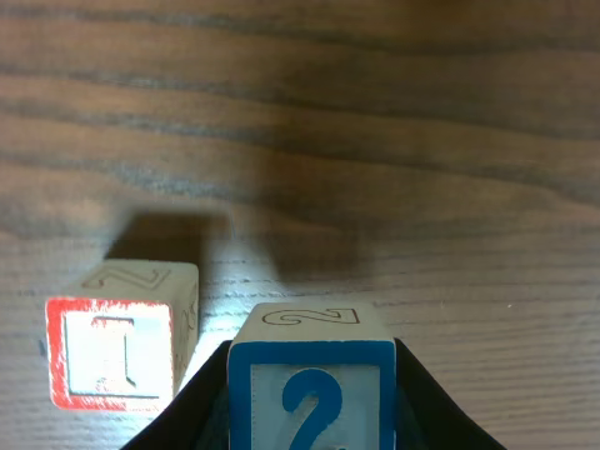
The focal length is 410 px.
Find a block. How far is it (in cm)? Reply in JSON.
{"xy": [313, 354], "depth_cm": 7.5}
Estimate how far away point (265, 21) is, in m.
0.112
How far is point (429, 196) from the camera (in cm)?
12.5
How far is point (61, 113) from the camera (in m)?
0.114
